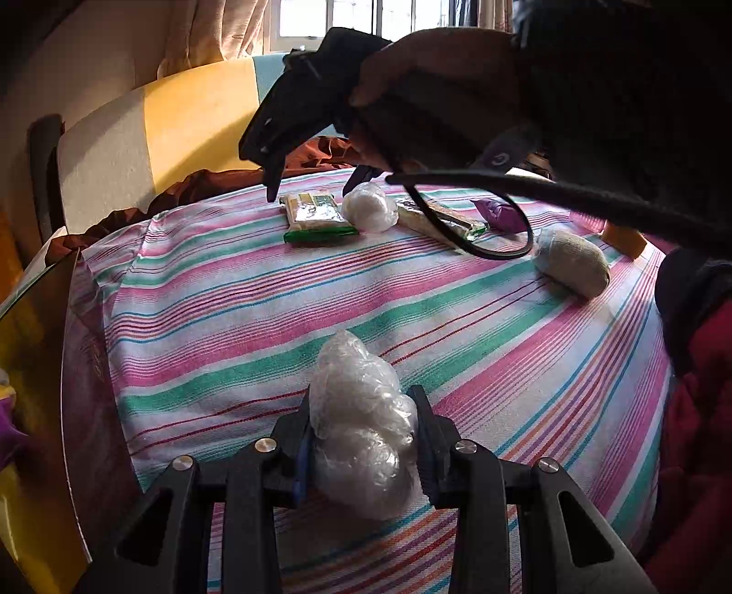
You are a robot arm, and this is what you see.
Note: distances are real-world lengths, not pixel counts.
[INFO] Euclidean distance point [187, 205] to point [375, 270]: 34 cm
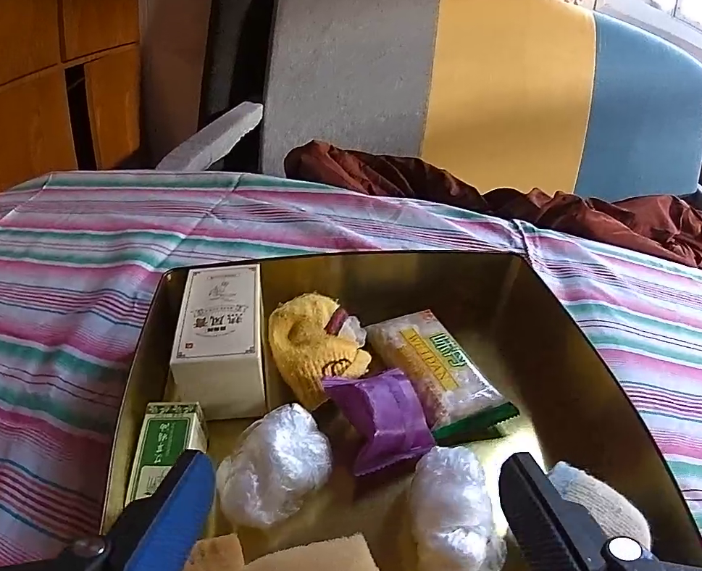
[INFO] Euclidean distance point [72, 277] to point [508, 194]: 52 cm
